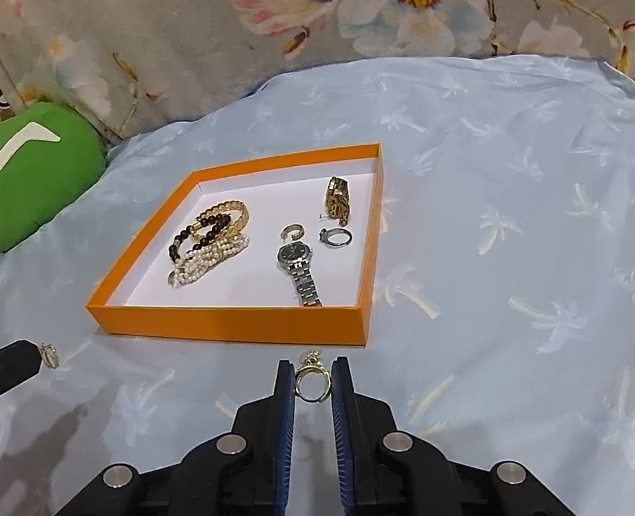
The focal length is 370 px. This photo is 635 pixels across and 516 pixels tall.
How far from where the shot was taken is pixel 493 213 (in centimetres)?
26.7

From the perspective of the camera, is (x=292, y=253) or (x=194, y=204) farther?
(x=194, y=204)

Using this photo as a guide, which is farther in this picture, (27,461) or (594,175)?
(594,175)

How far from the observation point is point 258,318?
204 millimetres

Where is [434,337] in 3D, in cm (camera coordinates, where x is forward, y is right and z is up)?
(19.6, 6.5, -4.4)

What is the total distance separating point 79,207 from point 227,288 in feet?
1.295

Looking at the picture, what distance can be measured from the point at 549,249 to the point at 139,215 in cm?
43.1

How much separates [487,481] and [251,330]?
0.169 metres

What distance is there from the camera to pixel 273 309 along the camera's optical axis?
19.6 centimetres

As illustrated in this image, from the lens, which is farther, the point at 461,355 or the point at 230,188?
the point at 230,188

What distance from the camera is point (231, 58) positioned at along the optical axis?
1.694 ft

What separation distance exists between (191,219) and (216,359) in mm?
191

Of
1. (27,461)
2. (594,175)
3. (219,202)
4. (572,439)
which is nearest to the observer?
(572,439)

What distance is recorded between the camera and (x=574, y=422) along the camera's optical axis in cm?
13.2

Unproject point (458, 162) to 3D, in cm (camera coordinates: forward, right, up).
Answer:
(33.1, 13.6, 9.3)

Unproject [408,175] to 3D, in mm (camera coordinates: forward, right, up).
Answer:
(334, 85, 78)

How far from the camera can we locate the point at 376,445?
7.4 cm

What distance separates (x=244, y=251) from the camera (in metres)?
0.300

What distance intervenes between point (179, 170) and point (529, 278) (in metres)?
0.427

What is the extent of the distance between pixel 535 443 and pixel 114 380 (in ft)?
0.844

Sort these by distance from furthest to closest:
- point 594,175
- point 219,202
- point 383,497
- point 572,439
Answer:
point 219,202 > point 594,175 > point 572,439 > point 383,497

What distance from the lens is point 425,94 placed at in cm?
41.6

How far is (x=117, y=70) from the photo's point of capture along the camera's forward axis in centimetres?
51.3
